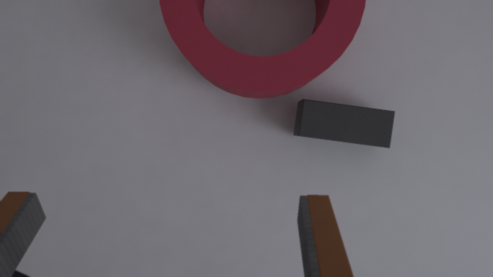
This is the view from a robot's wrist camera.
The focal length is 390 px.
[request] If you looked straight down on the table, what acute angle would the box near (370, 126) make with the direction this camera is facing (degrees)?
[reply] 84°
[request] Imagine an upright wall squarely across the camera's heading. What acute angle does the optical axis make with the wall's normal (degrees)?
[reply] 89°
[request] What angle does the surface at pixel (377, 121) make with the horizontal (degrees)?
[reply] 0°
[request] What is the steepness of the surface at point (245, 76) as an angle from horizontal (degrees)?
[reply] 0°
